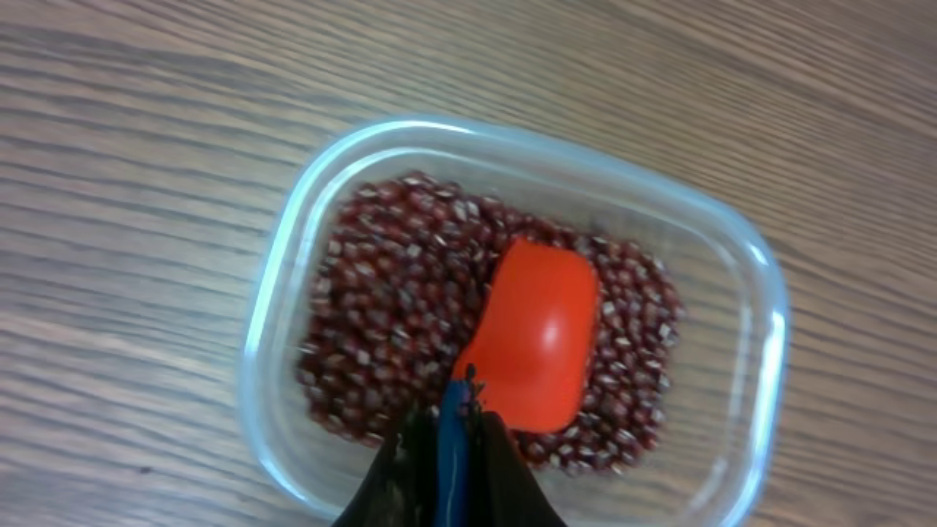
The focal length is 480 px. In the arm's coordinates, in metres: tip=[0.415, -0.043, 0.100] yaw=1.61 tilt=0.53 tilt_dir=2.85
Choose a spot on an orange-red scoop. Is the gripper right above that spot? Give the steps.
Orange-red scoop: pixel (529, 350)
Going straight down, the gripper lands at: (430, 380)
Offset right in the image ≈ 0.026 m
Offset up in the image ≈ 0.012 m
Image right, in the arm's axes = (cos(yaw), sin(yaw)) = (cos(1.61), sin(1.61)) = (-0.039, 0.999)
Image up, in the arm's axes = (-sin(yaw), cos(yaw)) = (-0.999, -0.039)
Move = offset right × image right + offset up × image up = 0.026 × (-0.039, 0.999) + 0.012 × (-0.999, -0.039) = (-0.013, 0.026) m
Goal = tip + move = (0.415, -0.043) + (-0.013, 0.026) = (0.402, -0.017) m
Distance to move = √((-0.013)² + 0.026²) = 0.029 m
Lined up (within 0.02 m)? 0.029 ≥ 0.02, so no
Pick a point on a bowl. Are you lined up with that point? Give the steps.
Bowl: pixel (694, 483)
Going straight down, the gripper lands at: (430, 380)
Offset right in the image ≈ 0.129 m
Offset up in the image ≈ -0.059 m
Image right, in the arm's axes = (cos(yaw), sin(yaw)) = (cos(1.61), sin(1.61)) = (-0.039, 0.999)
Image up, in the arm's axes = (-sin(yaw), cos(yaw)) = (-0.999, -0.039)
Move = offset right × image right + offset up × image up = 0.129 × (-0.039, 0.999) + (-0.059) × (-0.999, -0.039) = (0.054, 0.131) m
Goal = tip + move = (0.415, -0.043) + (0.054, 0.131) = (0.469, 0.088) m
Distance to move = √(0.054² + 0.131²) = 0.142 m
Lined up (within 0.02 m)? 0.142 ≥ 0.02, so no
